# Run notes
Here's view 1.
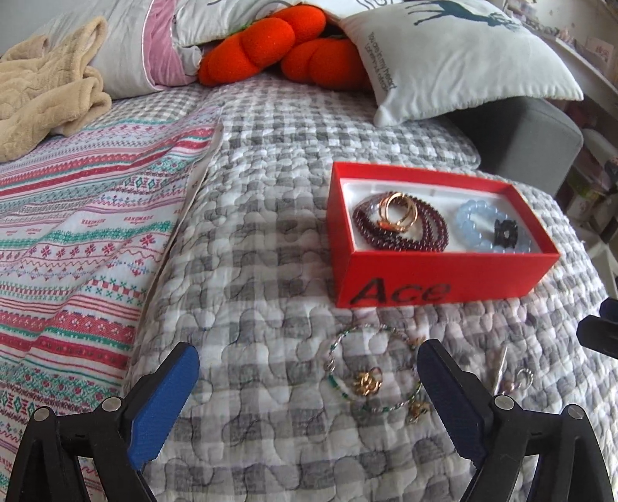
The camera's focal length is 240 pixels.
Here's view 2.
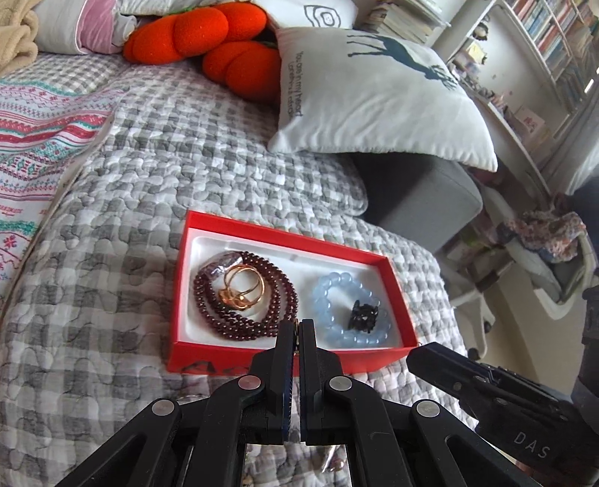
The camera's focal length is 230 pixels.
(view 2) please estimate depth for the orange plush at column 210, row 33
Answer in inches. About 16.7 inches.
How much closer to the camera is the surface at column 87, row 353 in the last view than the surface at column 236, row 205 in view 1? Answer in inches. 5.1 inches.
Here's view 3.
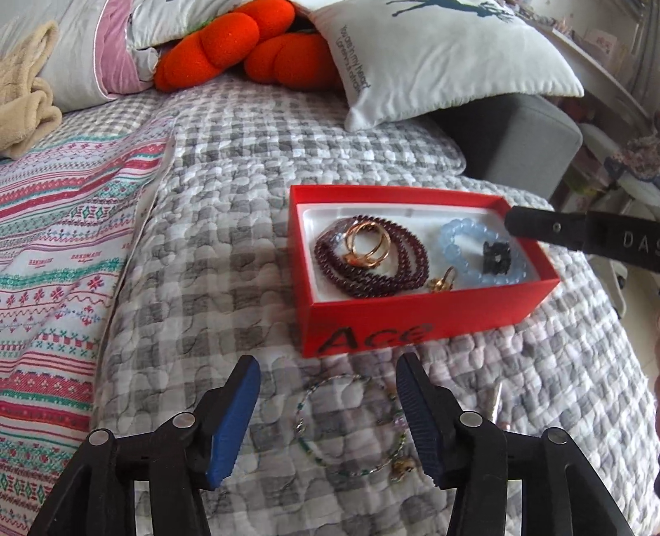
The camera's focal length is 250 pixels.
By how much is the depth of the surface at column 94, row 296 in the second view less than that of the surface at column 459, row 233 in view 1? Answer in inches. 1.7 inches.
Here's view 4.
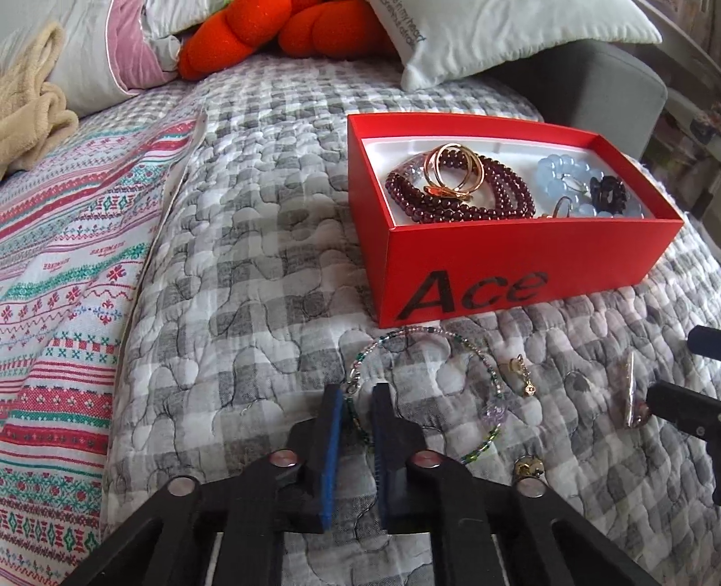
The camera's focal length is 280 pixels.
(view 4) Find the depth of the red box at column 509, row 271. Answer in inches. About 5.0 inches.
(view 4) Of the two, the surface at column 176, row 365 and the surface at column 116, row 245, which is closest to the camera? The surface at column 176, row 365.
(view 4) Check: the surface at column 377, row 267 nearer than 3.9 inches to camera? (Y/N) N.
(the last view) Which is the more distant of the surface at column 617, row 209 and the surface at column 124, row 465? The surface at column 617, row 209.
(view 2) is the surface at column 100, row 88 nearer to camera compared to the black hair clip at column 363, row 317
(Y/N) N.
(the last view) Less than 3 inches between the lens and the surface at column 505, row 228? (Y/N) N.
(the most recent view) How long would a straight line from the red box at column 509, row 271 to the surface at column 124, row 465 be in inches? About 7.5 inches.
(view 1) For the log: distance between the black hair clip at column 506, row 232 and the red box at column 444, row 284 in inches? About 2.9 inches.
